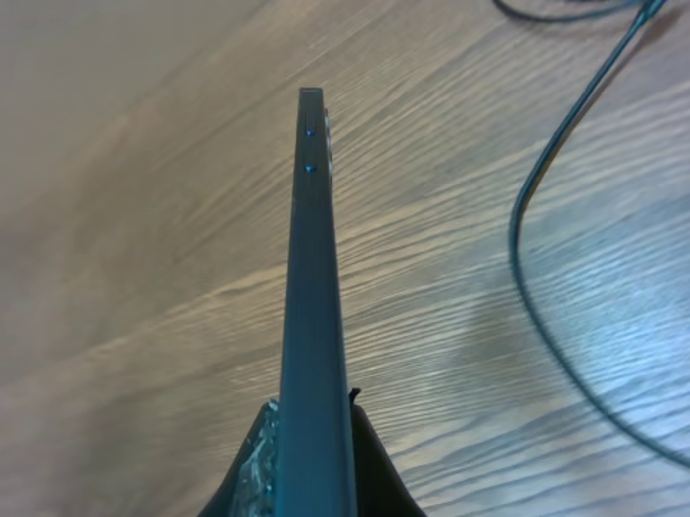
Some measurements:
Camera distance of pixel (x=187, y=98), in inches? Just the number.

24.1

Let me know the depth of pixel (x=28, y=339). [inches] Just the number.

24.6

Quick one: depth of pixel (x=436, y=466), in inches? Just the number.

11.3

